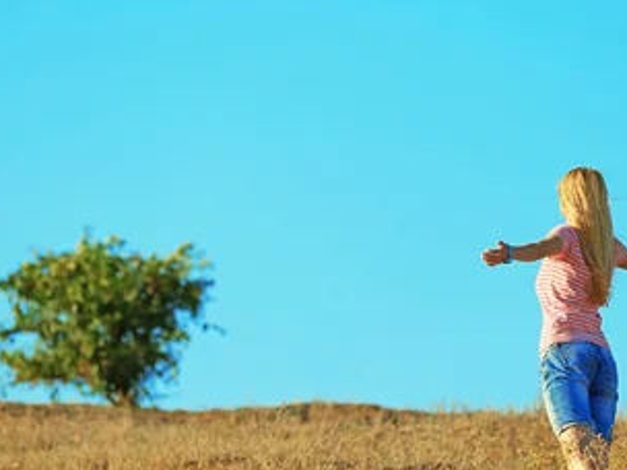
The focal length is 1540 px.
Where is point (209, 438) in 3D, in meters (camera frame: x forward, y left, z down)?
(19.92, 1.34, 2.62)

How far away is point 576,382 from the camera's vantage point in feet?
36.0

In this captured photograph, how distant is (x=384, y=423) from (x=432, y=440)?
235 cm

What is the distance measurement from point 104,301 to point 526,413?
598 inches

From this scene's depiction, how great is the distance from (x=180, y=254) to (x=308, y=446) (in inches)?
671

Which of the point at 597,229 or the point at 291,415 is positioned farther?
the point at 291,415

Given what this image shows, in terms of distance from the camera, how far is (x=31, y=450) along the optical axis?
21863mm

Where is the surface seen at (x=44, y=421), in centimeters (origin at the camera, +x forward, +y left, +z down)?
(2497, 432, 300)

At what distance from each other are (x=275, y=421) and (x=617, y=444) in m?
7.35

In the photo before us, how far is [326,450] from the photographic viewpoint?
1790cm

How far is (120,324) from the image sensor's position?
33.9 meters

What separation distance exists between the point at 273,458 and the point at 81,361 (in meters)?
17.7

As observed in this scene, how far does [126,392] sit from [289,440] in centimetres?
1561

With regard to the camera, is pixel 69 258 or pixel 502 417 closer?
pixel 502 417

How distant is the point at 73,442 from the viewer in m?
22.1

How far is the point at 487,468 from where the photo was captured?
16732 mm

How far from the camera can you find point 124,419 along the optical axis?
80.3 feet

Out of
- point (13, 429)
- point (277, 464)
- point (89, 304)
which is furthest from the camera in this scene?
point (89, 304)

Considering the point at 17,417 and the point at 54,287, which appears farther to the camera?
the point at 54,287

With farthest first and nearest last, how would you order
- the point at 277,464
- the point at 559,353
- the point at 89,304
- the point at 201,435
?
the point at 89,304
the point at 201,435
the point at 277,464
the point at 559,353

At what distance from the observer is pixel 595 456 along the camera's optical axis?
10676 mm

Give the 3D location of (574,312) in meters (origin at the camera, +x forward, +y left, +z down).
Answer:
(11.21, -1.92, 0.57)

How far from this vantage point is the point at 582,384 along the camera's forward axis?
11037mm
